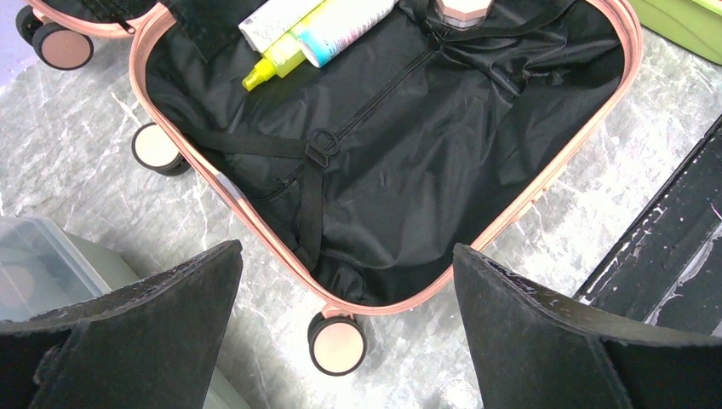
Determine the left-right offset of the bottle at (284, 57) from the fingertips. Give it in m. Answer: 0.090 metres left
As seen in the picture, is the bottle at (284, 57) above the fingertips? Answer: yes
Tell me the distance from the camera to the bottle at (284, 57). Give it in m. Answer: 0.453 metres
